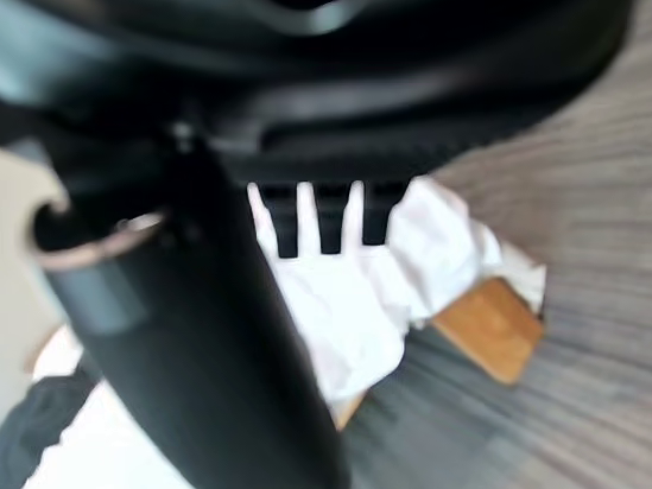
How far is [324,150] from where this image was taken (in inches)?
2.59

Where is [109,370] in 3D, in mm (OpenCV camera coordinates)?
(-43, 25, 72)

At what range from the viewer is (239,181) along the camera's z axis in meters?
0.08

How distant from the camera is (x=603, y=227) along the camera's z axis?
80.8cm

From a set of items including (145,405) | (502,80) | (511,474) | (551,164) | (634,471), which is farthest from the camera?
(551,164)

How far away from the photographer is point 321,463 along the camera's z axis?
0.326 ft

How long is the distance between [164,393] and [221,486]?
0.03 meters

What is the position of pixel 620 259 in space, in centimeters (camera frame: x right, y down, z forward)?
(61.0, 3.1, 73.2)

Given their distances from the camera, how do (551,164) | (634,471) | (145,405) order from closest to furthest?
(145,405)
(634,471)
(551,164)

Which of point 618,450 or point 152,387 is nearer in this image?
point 152,387

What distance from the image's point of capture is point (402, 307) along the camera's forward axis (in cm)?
58.5

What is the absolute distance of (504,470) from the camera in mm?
681

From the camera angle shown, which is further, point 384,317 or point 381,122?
point 384,317

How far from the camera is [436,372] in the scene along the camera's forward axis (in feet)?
3.16

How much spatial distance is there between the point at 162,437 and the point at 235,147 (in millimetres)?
65

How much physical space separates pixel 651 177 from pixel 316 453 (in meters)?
1.01

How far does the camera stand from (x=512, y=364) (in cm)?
74.4

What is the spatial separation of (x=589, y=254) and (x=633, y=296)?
0.15 m

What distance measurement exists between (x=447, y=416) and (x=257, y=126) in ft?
3.13

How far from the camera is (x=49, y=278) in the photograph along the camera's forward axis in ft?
0.21

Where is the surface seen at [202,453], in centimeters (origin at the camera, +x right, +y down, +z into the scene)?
(-2.8, 4.8, 8.2)

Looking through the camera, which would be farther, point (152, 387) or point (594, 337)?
point (594, 337)
